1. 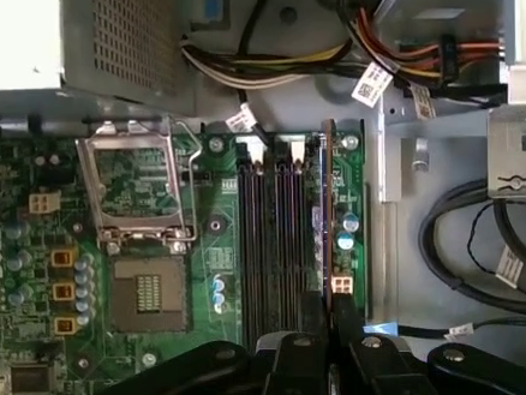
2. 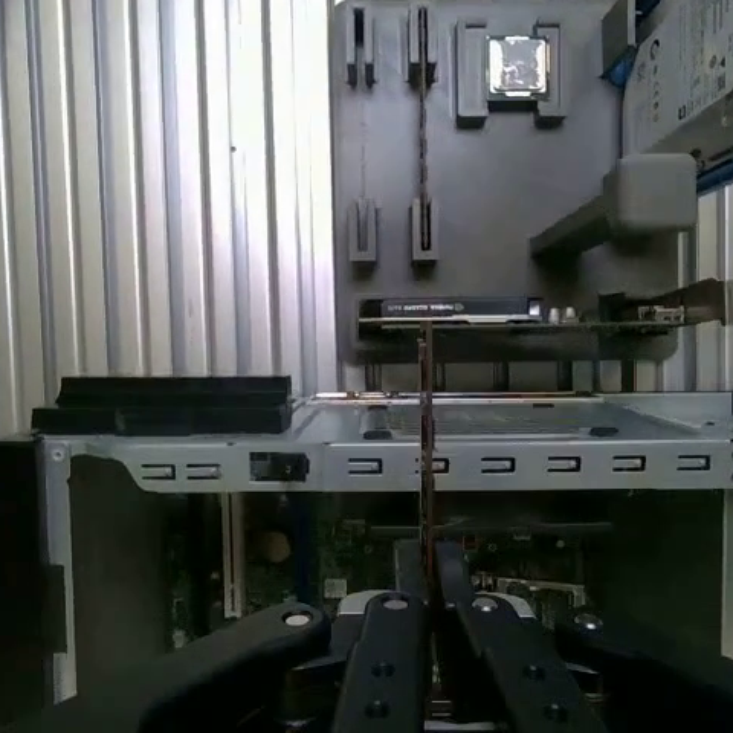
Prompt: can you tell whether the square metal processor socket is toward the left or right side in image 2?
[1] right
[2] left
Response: [1] right

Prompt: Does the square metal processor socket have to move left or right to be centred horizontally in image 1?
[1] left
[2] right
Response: [2] right

